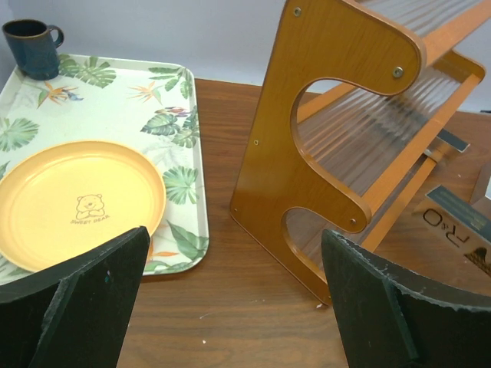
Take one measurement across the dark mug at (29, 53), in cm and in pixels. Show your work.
True size ≈ 8.9 cm
Endpoints: (26, 74), (35, 20)
Size in the image = √((35 - 26)² + (74 - 20)²) = 55 px
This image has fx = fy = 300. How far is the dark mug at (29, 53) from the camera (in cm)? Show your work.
Depth = focal length · true size / size in the image = 300 · 8.9 / 55 = 48.5 cm
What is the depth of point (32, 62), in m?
0.496
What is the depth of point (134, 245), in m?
0.128
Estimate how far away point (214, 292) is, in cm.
36.7
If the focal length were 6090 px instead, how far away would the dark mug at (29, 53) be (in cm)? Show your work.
Depth = focal length · true size / size in the image = 6090 · 8.9 / 55 = 985.5 cm
